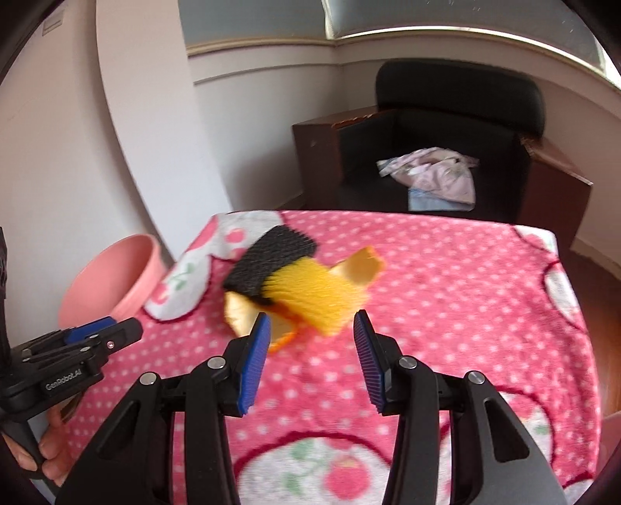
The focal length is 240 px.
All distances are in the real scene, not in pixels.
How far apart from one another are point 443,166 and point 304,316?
2.350 feet

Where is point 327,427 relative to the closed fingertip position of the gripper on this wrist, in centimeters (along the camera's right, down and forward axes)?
(1.0, 8.1, 0.4)

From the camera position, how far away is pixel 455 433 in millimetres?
53

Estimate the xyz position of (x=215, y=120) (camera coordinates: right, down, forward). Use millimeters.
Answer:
(-414, -580, 844)

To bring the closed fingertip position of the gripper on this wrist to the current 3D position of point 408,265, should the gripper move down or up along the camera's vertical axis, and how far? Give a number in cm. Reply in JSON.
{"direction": "up", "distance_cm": 2.6}

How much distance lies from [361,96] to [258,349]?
1570 mm

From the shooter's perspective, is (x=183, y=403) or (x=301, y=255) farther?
(x=301, y=255)

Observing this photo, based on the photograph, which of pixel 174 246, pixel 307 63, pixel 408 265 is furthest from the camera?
pixel 307 63

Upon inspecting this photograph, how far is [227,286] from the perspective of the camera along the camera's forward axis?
22.4 centimetres

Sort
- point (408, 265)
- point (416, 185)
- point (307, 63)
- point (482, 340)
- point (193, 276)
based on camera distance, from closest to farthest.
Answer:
point (482, 340), point (408, 265), point (193, 276), point (416, 185), point (307, 63)

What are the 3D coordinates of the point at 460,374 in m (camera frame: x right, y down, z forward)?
(0.114, 0.091, 0.141)

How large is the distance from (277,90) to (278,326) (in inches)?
46.71

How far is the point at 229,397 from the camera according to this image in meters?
0.064

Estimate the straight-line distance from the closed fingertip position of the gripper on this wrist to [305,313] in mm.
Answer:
52

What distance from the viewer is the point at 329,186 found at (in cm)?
79.5

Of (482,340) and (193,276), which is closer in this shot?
(482,340)

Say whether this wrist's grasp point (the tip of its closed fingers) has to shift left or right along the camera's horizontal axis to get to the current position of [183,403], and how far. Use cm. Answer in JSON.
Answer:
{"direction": "left", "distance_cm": 4.5}

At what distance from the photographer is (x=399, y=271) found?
0.233 metres

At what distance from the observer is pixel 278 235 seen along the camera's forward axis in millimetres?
263

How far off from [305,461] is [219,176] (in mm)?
816

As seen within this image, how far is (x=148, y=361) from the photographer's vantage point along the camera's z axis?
186 mm

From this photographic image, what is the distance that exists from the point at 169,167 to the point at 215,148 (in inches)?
14.15

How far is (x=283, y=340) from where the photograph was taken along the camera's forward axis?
18.3 centimetres

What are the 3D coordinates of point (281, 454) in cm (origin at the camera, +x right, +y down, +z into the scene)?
(-2.0, 13.4, 12.0)

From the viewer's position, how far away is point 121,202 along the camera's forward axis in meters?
0.607

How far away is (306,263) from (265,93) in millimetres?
1090

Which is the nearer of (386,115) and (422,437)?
(422,437)
